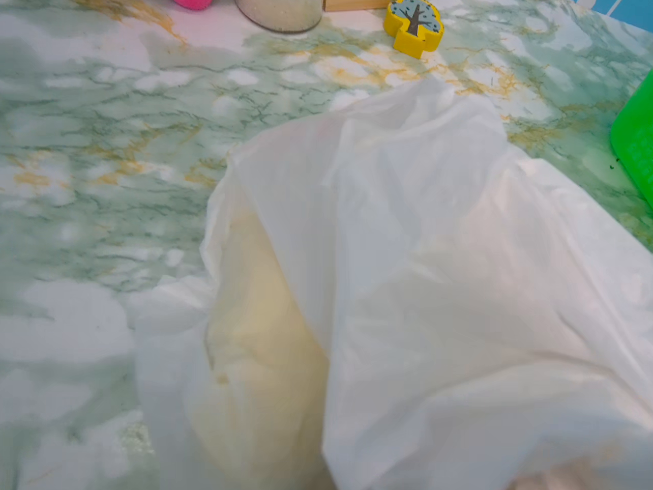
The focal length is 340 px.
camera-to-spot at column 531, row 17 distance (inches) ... 13.4
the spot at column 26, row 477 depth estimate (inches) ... 5.7
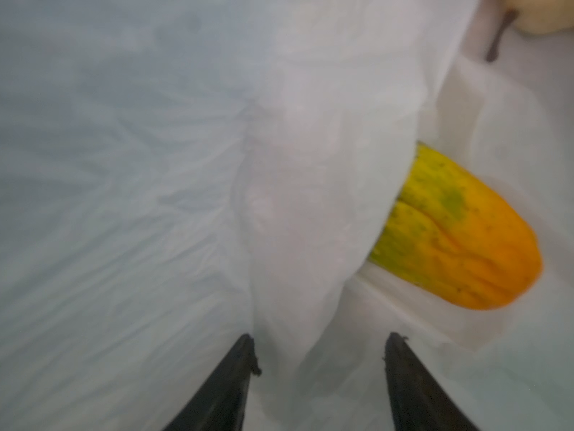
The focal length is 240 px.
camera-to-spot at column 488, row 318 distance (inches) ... 4.1
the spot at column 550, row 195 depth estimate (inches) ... 4.1
